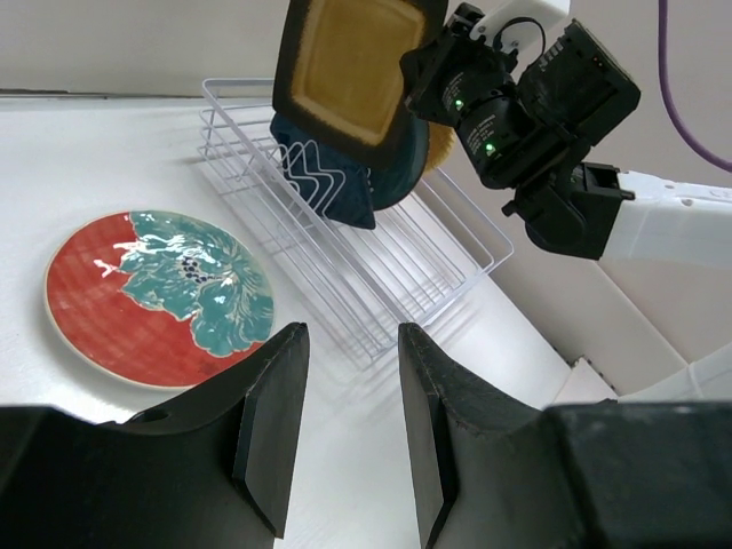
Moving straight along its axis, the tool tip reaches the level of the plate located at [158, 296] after 19 centimeters.
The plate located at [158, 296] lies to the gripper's left.
